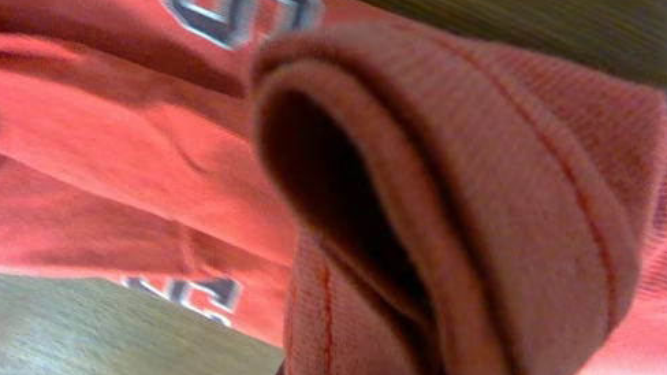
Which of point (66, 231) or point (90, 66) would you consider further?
point (66, 231)

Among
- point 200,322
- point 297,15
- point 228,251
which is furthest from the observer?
point 200,322

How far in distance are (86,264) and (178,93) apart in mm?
81

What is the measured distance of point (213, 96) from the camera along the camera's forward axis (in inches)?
6.00

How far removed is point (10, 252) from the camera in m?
0.176

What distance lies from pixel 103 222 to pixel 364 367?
142 mm

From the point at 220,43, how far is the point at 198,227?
0.066m

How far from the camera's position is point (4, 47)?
149mm

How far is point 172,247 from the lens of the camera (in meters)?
0.173

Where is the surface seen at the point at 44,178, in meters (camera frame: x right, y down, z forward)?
(-0.113, -0.003, 0.172)

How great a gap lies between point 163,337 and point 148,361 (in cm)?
2.0

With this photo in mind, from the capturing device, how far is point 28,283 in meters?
0.214

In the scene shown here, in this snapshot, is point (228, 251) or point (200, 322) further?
point (200, 322)

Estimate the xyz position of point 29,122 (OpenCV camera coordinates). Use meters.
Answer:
(-0.108, -0.023, 0.157)

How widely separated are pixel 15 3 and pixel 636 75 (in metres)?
0.208

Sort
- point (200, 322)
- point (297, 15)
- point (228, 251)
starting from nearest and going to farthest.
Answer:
point (297, 15), point (228, 251), point (200, 322)

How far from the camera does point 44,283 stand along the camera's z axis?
21.3cm

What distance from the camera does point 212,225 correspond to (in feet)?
0.529

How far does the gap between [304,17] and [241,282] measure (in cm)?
10.4

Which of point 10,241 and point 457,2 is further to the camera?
point 10,241

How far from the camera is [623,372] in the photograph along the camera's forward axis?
0.482 ft

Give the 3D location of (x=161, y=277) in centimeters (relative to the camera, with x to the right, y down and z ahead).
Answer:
(-7.0, 3.6, 17.8)

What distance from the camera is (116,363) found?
0.738ft
